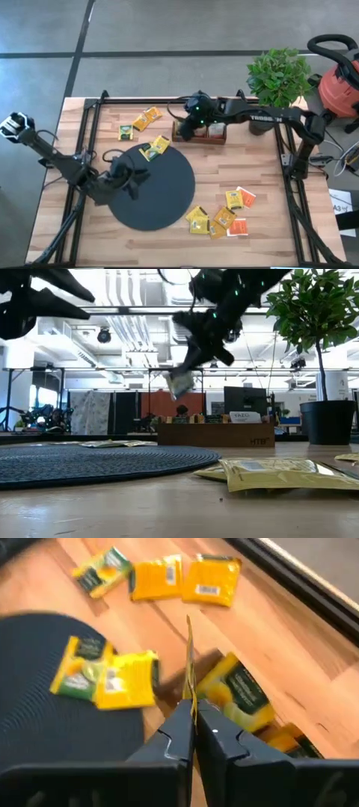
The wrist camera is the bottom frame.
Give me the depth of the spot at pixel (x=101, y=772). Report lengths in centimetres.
In this image, the depth of the spot at pixel (x=101, y=772) is roughly 3.3 centimetres.

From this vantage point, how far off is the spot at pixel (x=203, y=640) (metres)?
The estimated depth of the spot at pixel (x=203, y=640) from the camera is 0.292 metres.

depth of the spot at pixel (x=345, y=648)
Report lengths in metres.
From the viewpoint of this photo, the spot at pixel (x=345, y=648) is 0.264 metres away.

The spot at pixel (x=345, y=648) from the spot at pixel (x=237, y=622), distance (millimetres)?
The estimated distance from the spot at pixel (x=237, y=622) to the spot at pixel (x=345, y=648) is 119 millimetres.

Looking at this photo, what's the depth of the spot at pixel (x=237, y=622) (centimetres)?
Seen from the camera, the spot at pixel (x=237, y=622) lies at a depth of 29.4 centimetres.

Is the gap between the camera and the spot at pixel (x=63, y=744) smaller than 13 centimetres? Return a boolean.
false

